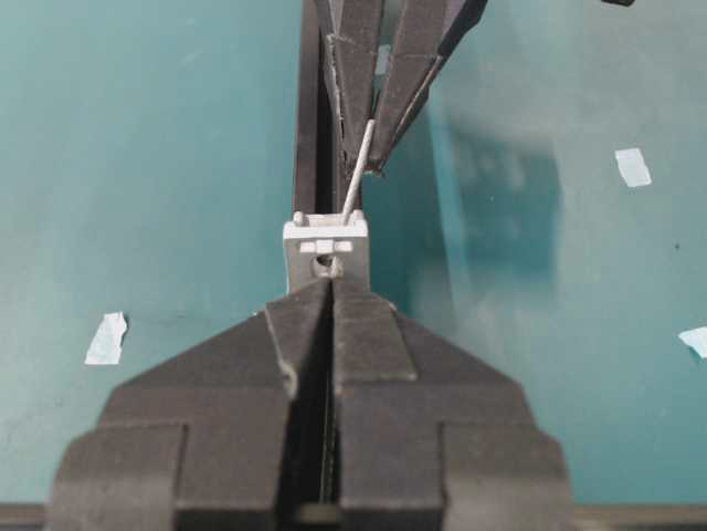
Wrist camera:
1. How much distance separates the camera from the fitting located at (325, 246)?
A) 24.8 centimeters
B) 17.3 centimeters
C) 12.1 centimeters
B)
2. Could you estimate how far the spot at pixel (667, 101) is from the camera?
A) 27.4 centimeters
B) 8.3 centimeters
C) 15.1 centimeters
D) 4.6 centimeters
A)
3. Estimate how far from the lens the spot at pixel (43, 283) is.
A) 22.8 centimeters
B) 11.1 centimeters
A)
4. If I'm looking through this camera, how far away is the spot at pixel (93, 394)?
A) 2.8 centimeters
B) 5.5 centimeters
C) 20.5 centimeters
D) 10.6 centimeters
C)
